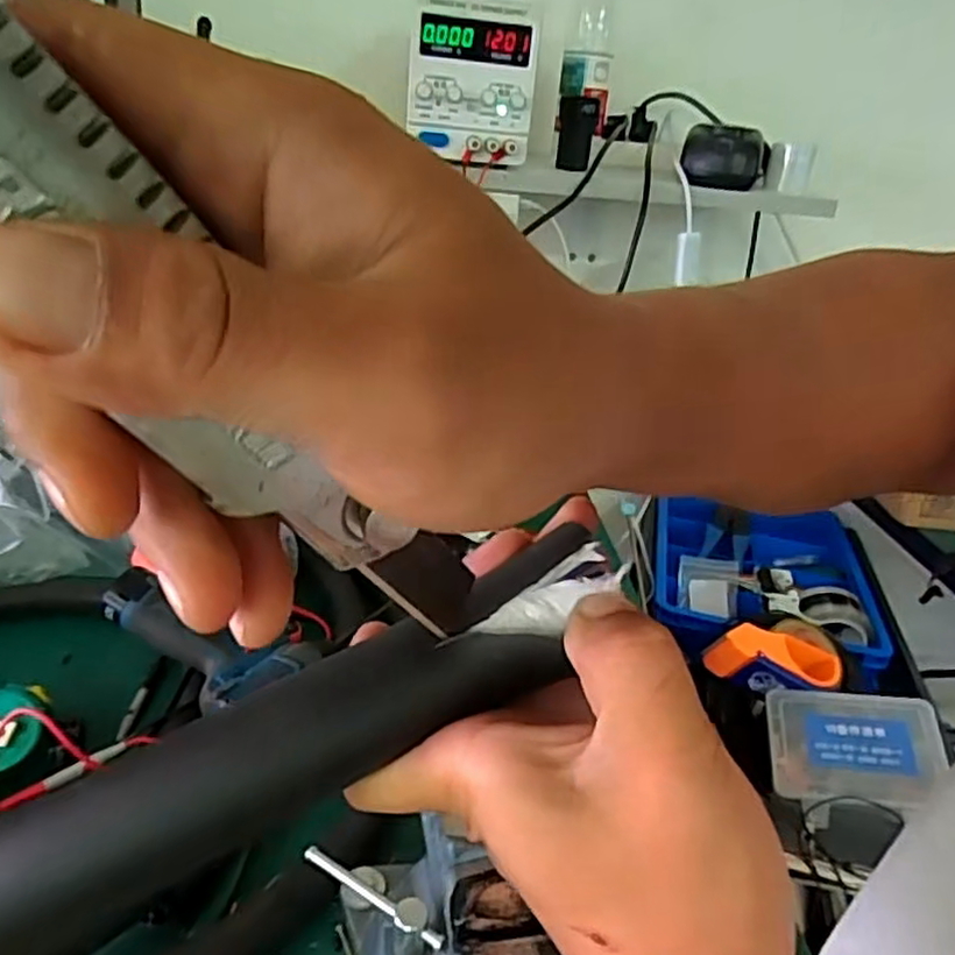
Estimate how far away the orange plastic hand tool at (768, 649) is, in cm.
87.4
